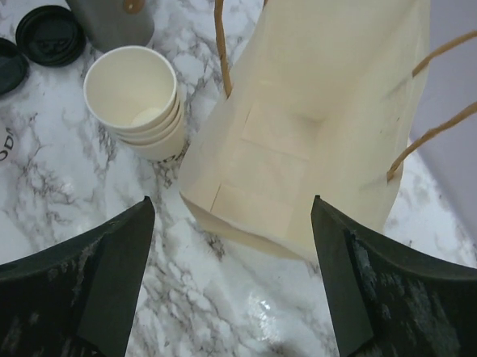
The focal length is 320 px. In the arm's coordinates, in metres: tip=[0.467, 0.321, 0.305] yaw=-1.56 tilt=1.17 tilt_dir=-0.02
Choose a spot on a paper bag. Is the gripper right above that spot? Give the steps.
Paper bag: at (311, 122)
Spot straight below the gripper: (224, 246)
Error right in the image ≈ 0.130 m
Error up in the image ≈ 0.182 m
Image right, in the arm's axes = (cos(yaw), sin(yaw)) = (cos(-1.56), sin(-1.56)) = (0.011, -1.000)
Image up, in the arm's axes = (-sin(yaw), cos(yaw)) = (1.000, 0.011)
Move = error right × image right + error up × image up = 0.130 × (0.011, -1.000) + 0.182 × (1.000, 0.011) = (0.183, -0.128) m
New position = tip + move = (0.467, 0.321) + (0.183, -0.128) = (0.650, 0.193) m
Length of the move = √(0.183² + (-0.128)²) = 0.223 m
Lined up (within 0.02 m)? 0.223 ≥ 0.02, so no
